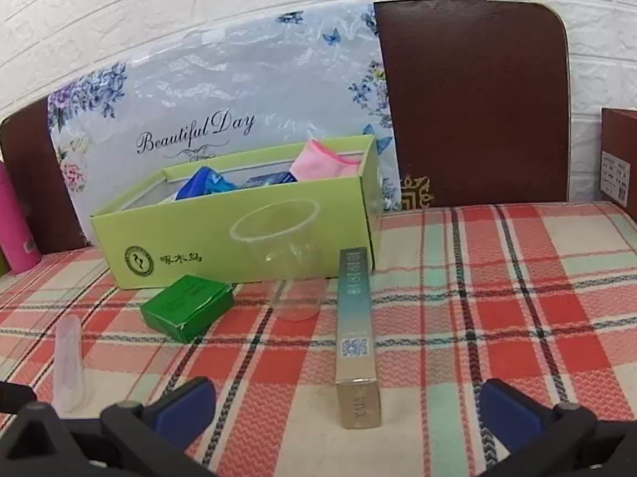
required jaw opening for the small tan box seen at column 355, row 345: 0.020 m.
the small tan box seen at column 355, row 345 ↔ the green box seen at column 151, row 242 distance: 0.244 m.
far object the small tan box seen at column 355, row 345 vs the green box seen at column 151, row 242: The green box.
